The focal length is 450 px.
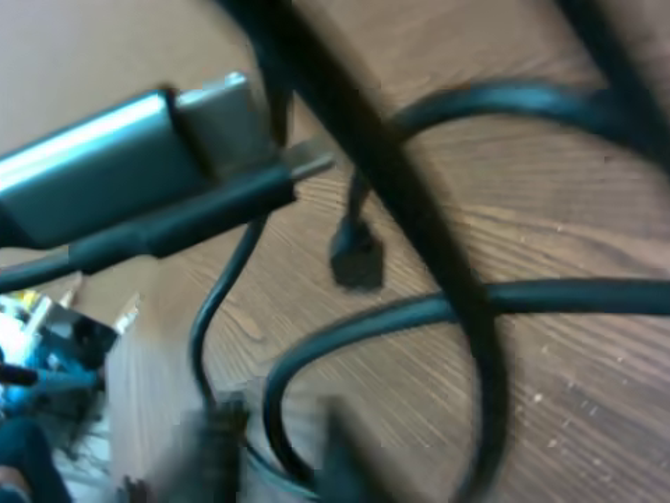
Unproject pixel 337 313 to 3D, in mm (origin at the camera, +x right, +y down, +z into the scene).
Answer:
(1, 48, 350)

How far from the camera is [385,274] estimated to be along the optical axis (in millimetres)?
332

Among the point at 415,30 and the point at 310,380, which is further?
the point at 415,30

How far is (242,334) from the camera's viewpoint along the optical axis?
1.468 feet

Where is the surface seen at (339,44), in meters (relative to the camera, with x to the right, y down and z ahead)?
(0.006, -0.310, 0.678)

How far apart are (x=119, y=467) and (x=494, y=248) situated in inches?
19.27

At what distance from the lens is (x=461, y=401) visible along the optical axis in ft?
0.780

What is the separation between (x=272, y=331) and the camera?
40.7cm

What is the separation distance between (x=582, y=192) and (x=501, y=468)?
0.144 metres

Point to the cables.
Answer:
(515, 295)

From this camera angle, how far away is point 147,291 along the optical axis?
0.800 metres

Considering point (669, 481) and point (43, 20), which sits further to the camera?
point (43, 20)

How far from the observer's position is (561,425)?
0.654 feet

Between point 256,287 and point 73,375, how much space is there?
323.8 cm

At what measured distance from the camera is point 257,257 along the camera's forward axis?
20.08 inches

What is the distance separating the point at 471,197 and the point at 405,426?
15.0cm

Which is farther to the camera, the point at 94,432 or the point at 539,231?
the point at 94,432

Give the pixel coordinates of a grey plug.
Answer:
(112, 168)

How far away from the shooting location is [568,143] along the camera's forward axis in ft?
0.890
